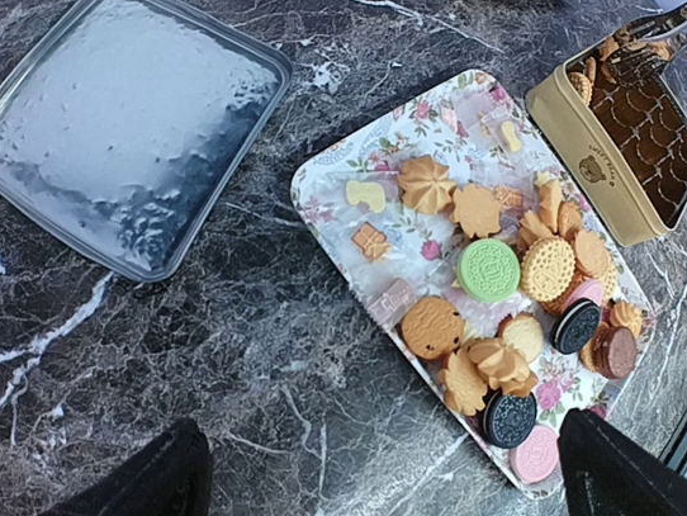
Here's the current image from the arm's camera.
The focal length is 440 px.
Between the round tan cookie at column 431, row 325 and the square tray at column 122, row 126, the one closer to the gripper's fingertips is the round tan cookie.
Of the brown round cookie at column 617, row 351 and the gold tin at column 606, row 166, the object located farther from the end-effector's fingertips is the gold tin.
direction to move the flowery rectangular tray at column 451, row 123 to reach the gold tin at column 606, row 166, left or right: right
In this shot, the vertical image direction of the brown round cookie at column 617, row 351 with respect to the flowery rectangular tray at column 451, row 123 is down.
